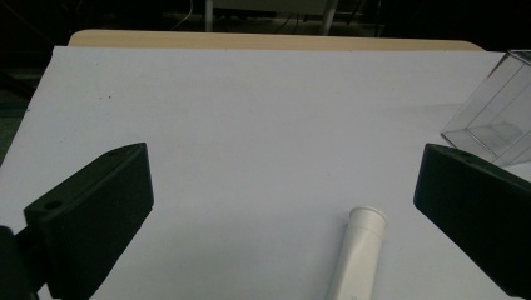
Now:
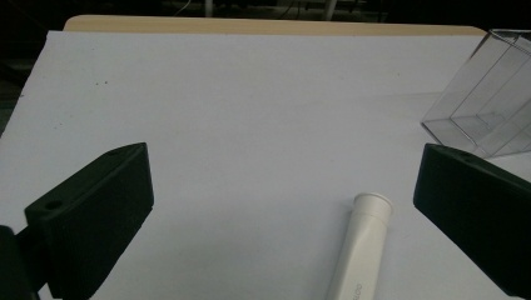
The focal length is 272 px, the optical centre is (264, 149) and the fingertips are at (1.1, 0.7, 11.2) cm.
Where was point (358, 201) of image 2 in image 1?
[353, 215]
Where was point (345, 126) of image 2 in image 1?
[343, 140]
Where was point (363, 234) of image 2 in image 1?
[358, 247]
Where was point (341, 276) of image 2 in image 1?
[336, 289]
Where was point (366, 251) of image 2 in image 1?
[360, 265]
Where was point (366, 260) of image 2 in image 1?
[361, 273]
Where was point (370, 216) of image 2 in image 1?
[365, 230]
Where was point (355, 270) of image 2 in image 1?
[350, 283]
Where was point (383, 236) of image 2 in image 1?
[378, 249]
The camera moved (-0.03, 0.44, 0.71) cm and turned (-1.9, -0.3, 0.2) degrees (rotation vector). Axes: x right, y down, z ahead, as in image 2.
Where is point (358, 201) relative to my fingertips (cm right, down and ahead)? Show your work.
Match in image 1: (353, 215)
Lens distortion: small
Without the rotation = (353, 215) rotated by (1.9, 0.3, -0.2) degrees = (354, 205)
Disparity in x = 354 - 358 = -4 px, too small to triangulate
Depth ~ 18.6 cm
Right of the camera = (x - centre x) * depth / focal length = (358 - 264) * 18.6 / 272 = 6.4 cm
Down from the camera = (y - centre y) * depth / focal length = (201 - 149) * 18.6 / 272 = 3.6 cm
Offset = (right, down, depth) - fingertips = (6.4, 3.6, 18.6) - (1.1, 0.7, 11.2) = (5.3, 2.9, 7.4) cm
Would the fingertips close on that exact spot? no
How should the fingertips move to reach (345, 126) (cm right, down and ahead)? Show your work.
Match in image 1: (343, 140)
Lens distortion: small
Without the rotation = (343, 140) rotated by (1.9, 0.3, -0.2) degrees = (345, 131)
Disparity in y = 131 - 126 = 5 px, too small to triangulate
Depth ~ 26.9 cm
Right of the camera = (x - centre x) * depth / focal length = (345 - 264) * 26.9 / 272 = 8.0 cm
Down from the camera = (y - centre y) * depth / focal length = (126 - 149) * 26.9 / 272 = -2.3 cm
Offset = (right, down, depth) - fingertips = (8.0, -2.3, 26.9) - (1.1, 0.7, 11.2) = (6.9, -3.0, 15.7) cm
Would the fingertips close on that exact spot? no
